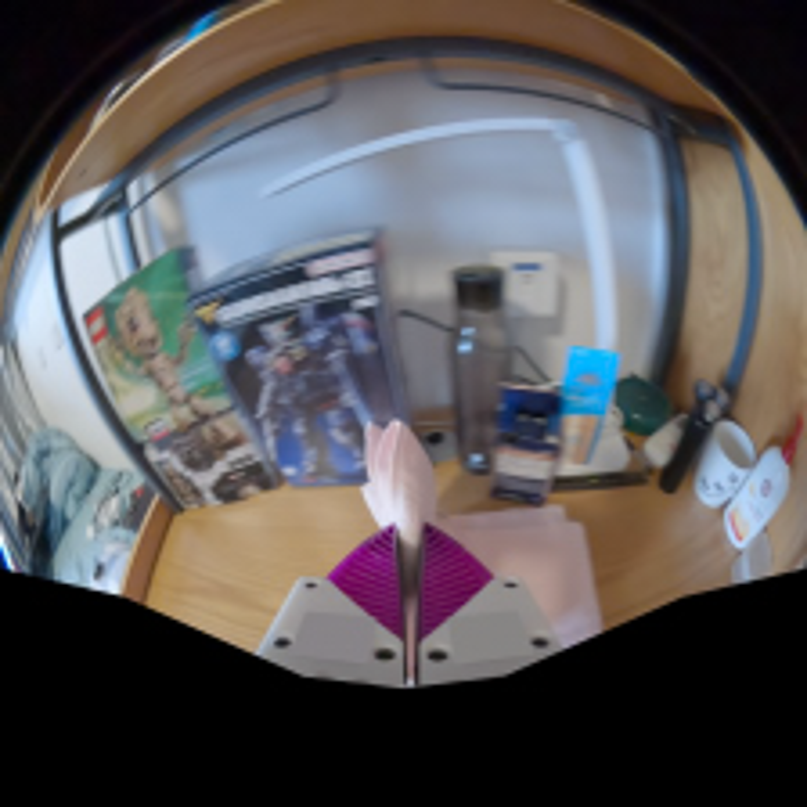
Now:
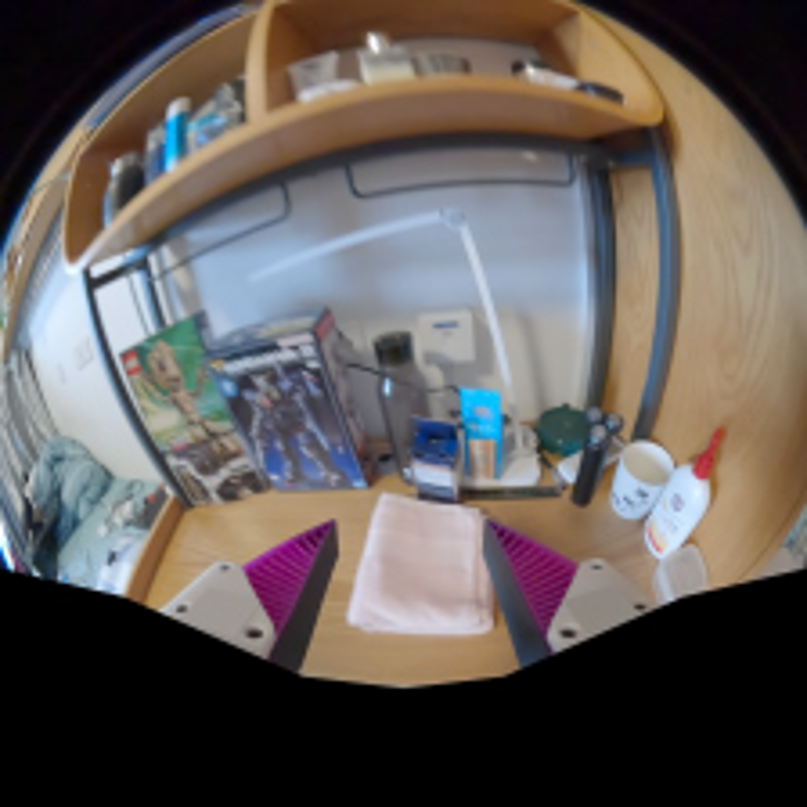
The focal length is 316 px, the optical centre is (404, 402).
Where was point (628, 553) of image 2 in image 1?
[710, 545]
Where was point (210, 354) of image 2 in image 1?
[201, 296]
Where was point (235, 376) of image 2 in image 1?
[236, 326]
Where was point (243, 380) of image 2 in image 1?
[247, 332]
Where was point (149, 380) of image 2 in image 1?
[118, 346]
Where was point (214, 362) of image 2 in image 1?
[204, 307]
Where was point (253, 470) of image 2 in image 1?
[260, 462]
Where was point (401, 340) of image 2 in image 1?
[491, 276]
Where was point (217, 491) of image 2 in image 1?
[213, 490]
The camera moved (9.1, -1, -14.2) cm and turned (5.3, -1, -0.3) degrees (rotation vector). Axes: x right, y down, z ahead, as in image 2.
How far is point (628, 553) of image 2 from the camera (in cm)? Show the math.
Same point in image 1: (710, 545)
Lens distortion: too large to triangulate
Estimated depth ≈ 32.3 cm
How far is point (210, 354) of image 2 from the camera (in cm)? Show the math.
Same point in image 1: (201, 296)
Lens distortion: too large to triangulate
Estimated depth ≈ 39.5 cm
